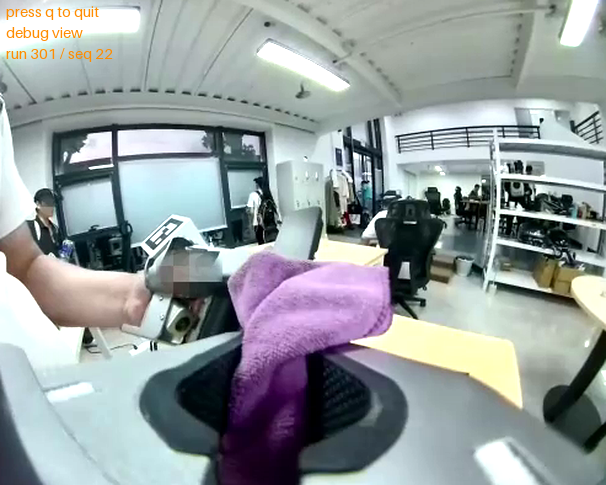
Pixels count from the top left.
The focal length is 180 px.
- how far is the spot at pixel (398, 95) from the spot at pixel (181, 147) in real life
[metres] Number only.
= 3.64
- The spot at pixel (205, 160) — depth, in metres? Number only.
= 2.70
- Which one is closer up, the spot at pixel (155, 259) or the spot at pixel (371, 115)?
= spot at pixel (155, 259)
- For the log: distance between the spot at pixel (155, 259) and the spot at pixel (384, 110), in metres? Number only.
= 3.92
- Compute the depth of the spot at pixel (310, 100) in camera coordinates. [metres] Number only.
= 2.83
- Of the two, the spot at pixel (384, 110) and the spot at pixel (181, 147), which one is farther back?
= spot at pixel (384, 110)
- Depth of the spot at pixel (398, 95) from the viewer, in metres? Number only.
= 2.53
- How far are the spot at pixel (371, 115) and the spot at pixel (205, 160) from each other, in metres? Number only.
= 3.06
